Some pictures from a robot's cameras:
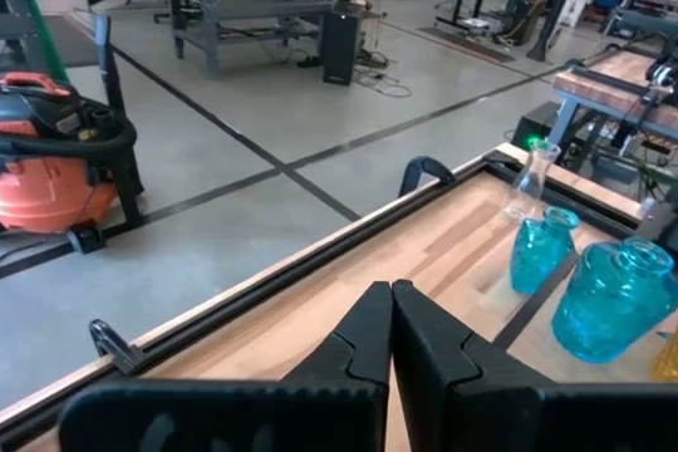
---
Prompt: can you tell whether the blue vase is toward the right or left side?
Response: right

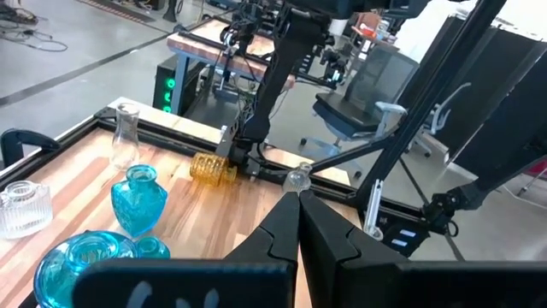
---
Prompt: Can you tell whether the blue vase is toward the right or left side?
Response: left

